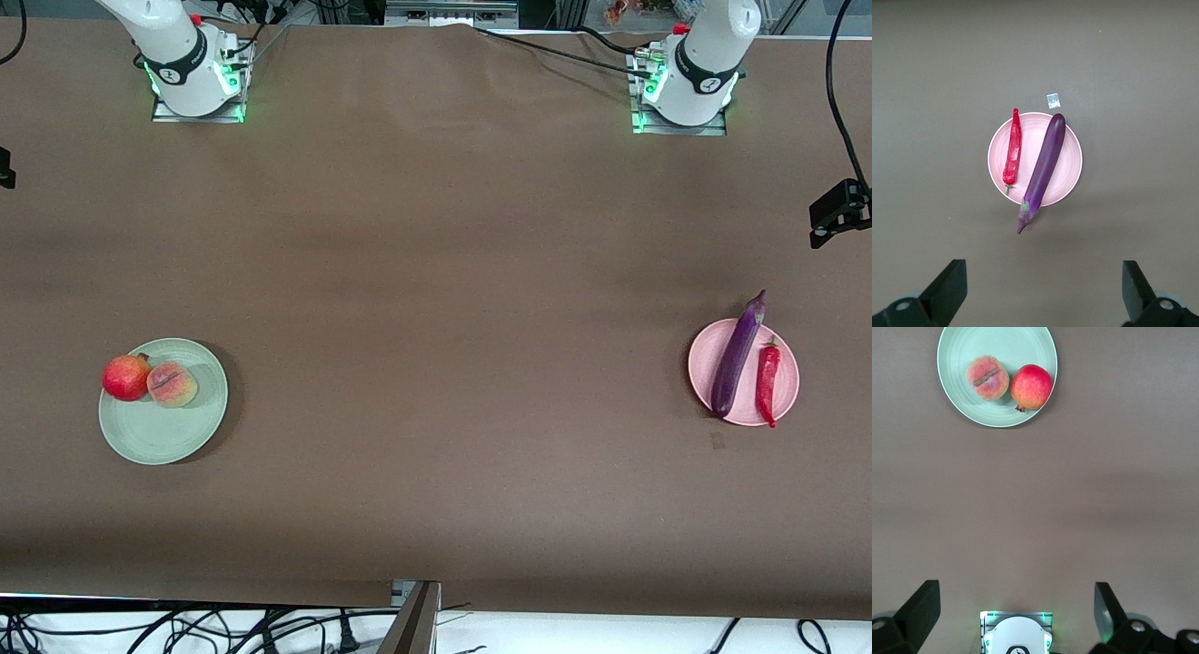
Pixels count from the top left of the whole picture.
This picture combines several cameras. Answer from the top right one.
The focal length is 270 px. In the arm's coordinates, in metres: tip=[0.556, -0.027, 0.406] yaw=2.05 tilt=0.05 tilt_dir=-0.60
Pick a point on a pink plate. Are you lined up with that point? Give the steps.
Pink plate: pixel (1070, 160)
Going straight down, the gripper lands at: (1066, 174)
Error right in the image ≈ 0.009 m
Error up in the image ≈ 0.029 m
Image right, in the arm's axes = (cos(yaw), sin(yaw)) = (cos(2.05), sin(2.05)) = (-0.461, 0.887)
Image up, in the arm's axes = (-sin(yaw), cos(yaw)) = (-0.887, -0.461)
Move = error right × image right + error up × image up = 0.009 × (-0.461, 0.887) + 0.029 × (-0.887, -0.461) = (-0.030, -0.005) m
Target = tip + move = (0.556, -0.027) + (-0.030, -0.005) = (0.526, -0.032) m
Distance to move = √((-0.030)² + (-0.005)²) = 0.030 m
Lined up (within 0.02 m)? 0.030 ≥ 0.02, so no
